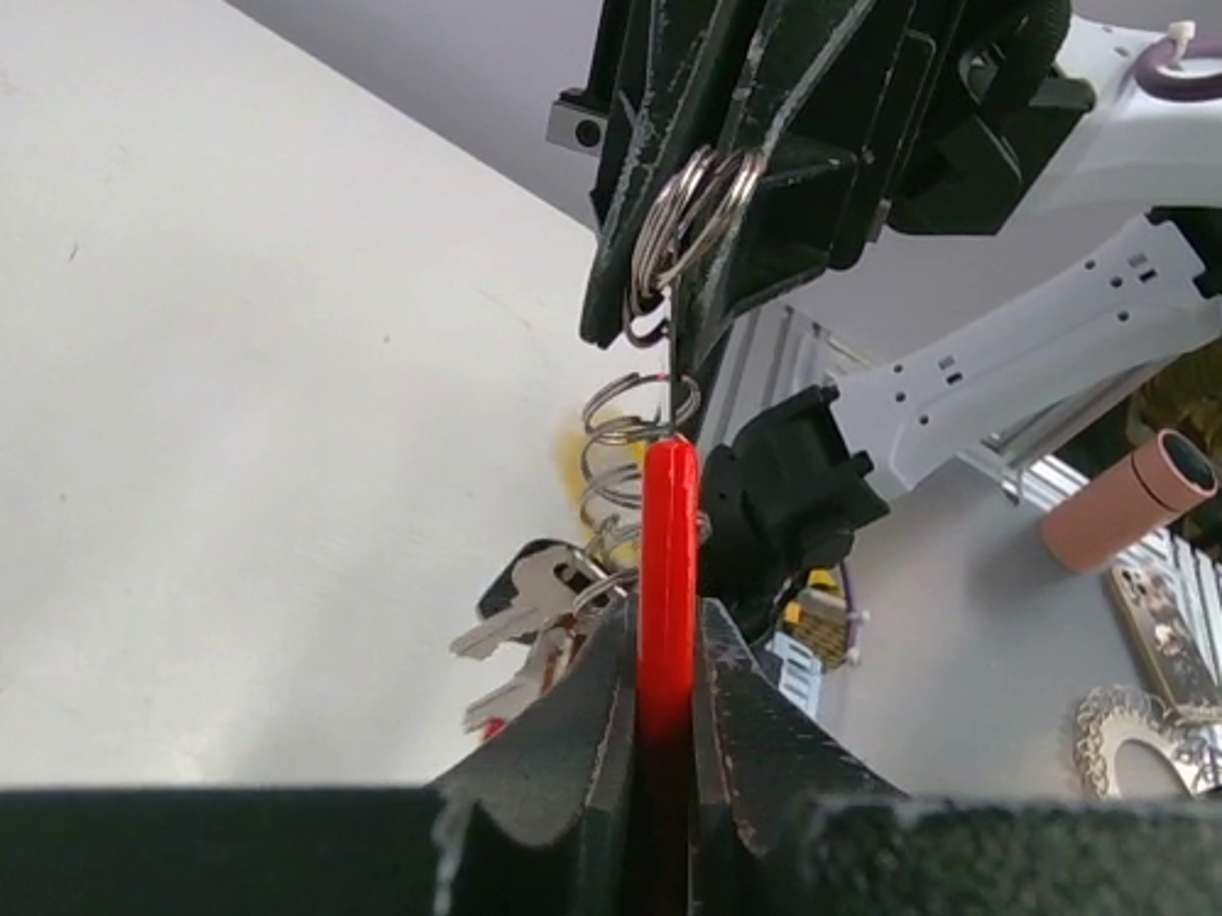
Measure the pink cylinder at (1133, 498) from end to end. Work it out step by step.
True size ≈ 14.2 cm
Edges: (1054, 552), (1200, 454)
Size in the image = √((1200 − 1054)² + (552 − 454)²) = 176 px
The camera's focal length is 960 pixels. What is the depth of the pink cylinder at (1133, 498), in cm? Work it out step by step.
Depth = focal length × true size / size in the image = 960 × 14.2 / 176 = 77.5 cm
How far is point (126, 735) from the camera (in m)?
0.41
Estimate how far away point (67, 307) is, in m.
0.51
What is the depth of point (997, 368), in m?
0.50
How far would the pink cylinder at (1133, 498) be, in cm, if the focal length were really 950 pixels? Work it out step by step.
Depth = focal length × true size / size in the image = 950 × 14.2 / 176 = 76.6 cm
